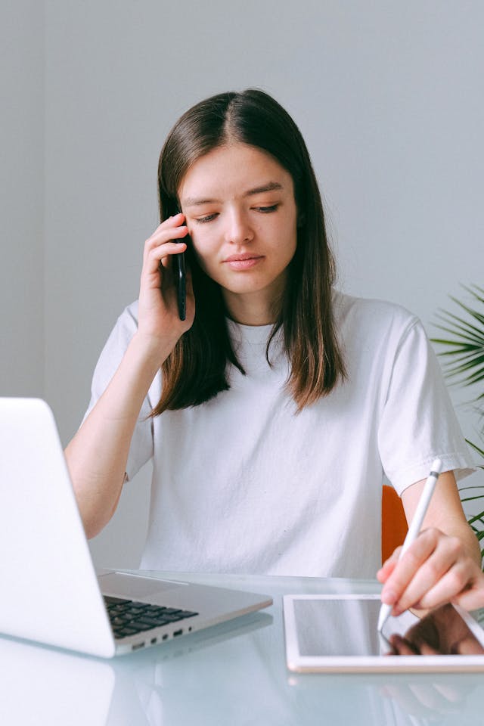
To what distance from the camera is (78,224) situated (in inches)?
126

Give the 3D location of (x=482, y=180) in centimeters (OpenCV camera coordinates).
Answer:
(75, -57, 284)

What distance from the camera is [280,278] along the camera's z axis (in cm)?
158

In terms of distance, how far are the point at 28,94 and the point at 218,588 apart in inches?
97.4

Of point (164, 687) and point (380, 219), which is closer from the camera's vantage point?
point (164, 687)

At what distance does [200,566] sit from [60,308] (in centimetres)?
189

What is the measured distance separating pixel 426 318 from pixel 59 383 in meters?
1.29

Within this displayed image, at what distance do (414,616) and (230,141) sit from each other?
2.68 feet

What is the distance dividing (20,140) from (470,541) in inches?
91.2

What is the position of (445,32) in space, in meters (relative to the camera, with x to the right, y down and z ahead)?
(0.64, -1.04, 2.87)

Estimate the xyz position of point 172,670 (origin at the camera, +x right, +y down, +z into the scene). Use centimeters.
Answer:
(-6, 26, 76)

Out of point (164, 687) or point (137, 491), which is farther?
point (137, 491)

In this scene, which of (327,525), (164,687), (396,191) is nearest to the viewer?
(164,687)

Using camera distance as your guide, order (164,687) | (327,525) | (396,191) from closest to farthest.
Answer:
(164,687), (327,525), (396,191)

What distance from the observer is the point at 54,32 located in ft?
10.5

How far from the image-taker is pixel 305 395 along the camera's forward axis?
4.92 ft

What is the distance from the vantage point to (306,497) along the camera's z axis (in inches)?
58.9

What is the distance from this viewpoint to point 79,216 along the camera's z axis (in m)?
3.19

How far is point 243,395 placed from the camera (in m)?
1.55

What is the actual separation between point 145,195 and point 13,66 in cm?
60

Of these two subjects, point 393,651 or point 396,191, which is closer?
point 393,651

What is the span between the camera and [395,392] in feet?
4.90

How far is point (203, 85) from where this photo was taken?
3.12 m
